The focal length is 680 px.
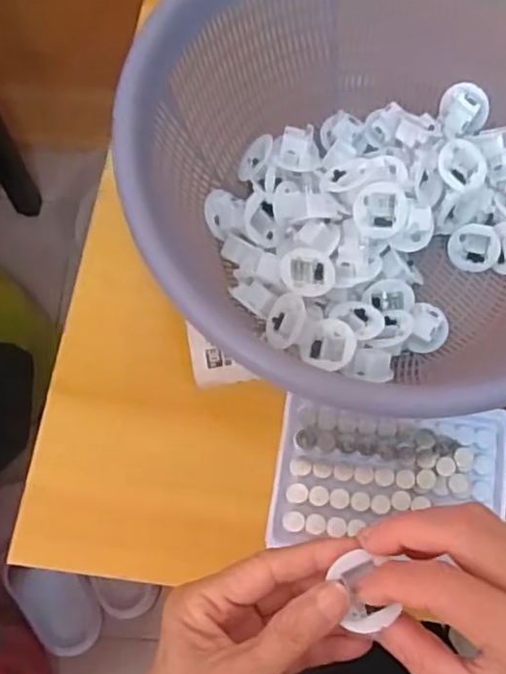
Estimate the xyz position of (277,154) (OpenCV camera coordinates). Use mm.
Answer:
(17, -112, 437)

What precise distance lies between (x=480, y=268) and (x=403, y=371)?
8.9 cm

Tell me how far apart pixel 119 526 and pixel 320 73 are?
1.047 ft

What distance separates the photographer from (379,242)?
425 mm

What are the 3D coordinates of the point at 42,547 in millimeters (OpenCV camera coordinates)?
(-120, 122, 392)

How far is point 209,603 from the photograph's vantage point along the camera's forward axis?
273 mm

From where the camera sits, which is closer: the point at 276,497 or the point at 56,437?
the point at 276,497

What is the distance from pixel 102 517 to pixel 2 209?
0.743 m

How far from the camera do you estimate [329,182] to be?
426mm

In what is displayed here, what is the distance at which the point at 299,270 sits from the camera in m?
0.402

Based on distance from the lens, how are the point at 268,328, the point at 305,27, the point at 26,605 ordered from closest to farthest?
1. the point at 268,328
2. the point at 305,27
3. the point at 26,605

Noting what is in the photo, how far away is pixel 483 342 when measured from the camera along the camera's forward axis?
16.57 inches

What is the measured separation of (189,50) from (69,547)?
28.9 cm

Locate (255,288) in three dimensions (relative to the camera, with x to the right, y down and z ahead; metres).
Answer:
(0.003, -0.028, 0.412)

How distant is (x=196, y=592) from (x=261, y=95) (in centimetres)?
31.6

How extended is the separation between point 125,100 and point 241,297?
120 mm

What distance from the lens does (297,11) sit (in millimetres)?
430

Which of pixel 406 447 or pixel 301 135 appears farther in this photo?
pixel 301 135

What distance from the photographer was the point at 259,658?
0.248 metres

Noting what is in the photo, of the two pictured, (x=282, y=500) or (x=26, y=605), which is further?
(x=26, y=605)

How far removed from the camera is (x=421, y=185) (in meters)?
0.419

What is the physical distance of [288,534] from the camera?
0.357 metres

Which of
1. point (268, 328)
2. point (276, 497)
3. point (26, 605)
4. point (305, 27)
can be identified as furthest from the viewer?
point (26, 605)
